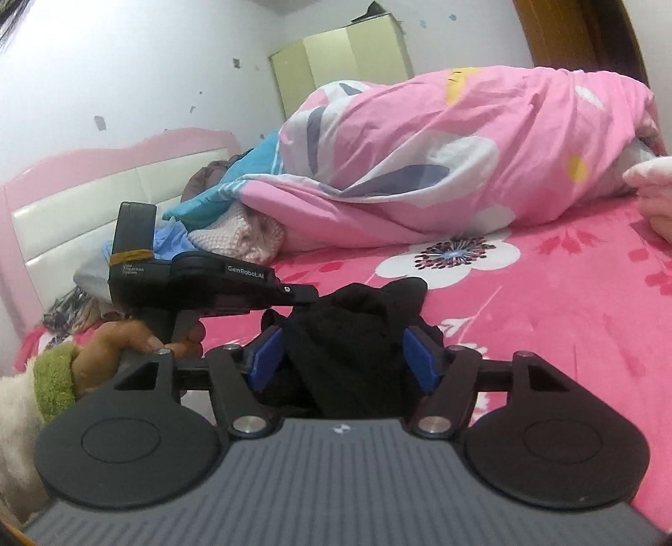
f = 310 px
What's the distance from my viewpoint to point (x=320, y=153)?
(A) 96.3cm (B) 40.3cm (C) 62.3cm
C
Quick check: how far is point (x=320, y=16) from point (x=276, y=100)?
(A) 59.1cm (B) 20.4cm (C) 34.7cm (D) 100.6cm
D
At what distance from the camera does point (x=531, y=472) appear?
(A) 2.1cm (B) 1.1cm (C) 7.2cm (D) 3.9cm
D
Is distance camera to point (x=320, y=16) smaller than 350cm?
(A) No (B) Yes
B
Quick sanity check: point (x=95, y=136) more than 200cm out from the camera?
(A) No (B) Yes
A
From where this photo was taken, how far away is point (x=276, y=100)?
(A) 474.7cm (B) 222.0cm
B
